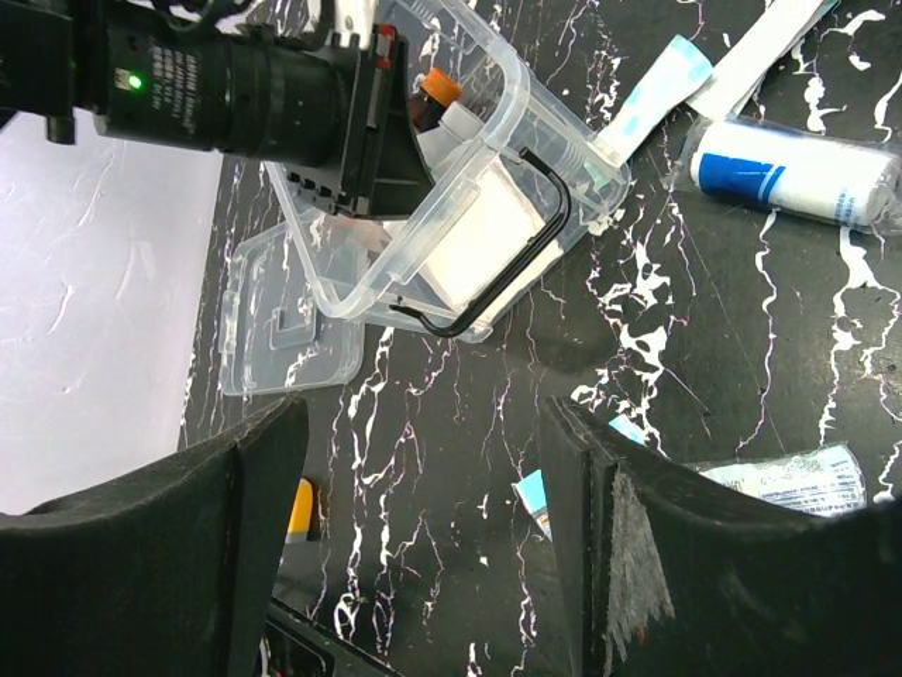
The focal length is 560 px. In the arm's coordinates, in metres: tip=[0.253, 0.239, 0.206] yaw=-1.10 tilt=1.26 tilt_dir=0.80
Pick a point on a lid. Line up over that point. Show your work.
Lid: at (437, 83)
Spot straight below the gripper: (692, 440)
Gap right in the image ~ -0.141 m
Gap up in the image ~ 0.265 m
Image right, in the arm's axes = (cos(yaw), sin(yaw)) = (cos(-1.10), sin(-1.10)) = (0.454, -0.891)
Image up, in the arm's axes = (-sin(yaw), cos(yaw)) = (0.891, 0.454)
Move = gap right * image right + gap up * image up = -0.141 * (0.454, -0.891) + 0.265 * (0.891, 0.454) = (0.172, 0.246) m
Target = tip + move = (0.253, 0.239) + (0.172, 0.246) = (0.425, 0.485) m
Length of the move = sqrt(0.172**2 + 0.246**2) = 0.300 m
Lined up before moving (within 0.02 m)? 0.300 >= 0.02, so no
